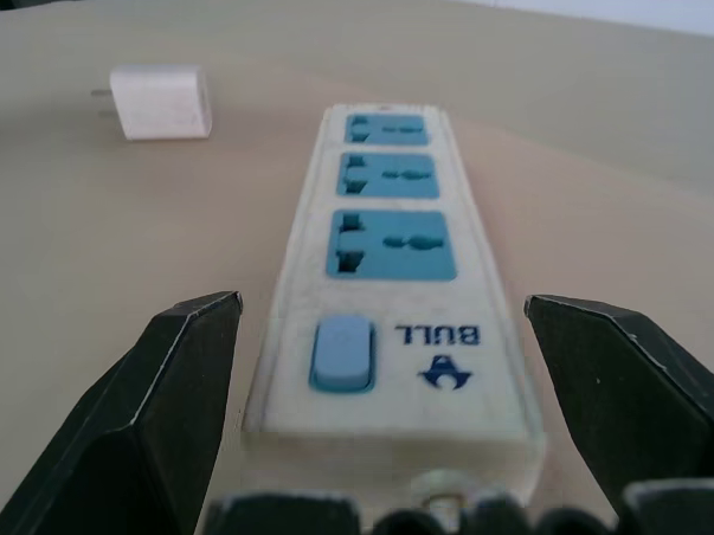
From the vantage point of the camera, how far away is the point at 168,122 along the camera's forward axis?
0.840 ft

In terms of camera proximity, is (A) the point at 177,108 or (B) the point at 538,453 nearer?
(B) the point at 538,453

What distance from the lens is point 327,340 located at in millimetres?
100

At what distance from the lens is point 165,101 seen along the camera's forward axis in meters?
0.249

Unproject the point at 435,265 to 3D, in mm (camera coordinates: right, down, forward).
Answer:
(21, -1, 127)

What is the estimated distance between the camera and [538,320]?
10.5 cm

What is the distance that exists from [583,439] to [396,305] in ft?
0.156

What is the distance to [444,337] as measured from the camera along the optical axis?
0.343 feet

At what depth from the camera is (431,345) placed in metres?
0.103

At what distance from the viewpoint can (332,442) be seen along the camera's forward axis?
0.281 ft

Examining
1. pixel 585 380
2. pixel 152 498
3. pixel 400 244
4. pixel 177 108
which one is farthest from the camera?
pixel 177 108

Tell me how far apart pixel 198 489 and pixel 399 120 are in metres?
0.181

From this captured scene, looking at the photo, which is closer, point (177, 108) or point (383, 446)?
point (383, 446)

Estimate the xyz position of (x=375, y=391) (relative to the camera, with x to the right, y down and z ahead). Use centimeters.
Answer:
(0.4, 2.4, 9.3)

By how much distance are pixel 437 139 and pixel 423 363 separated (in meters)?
0.128

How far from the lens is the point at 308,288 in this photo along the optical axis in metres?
0.118
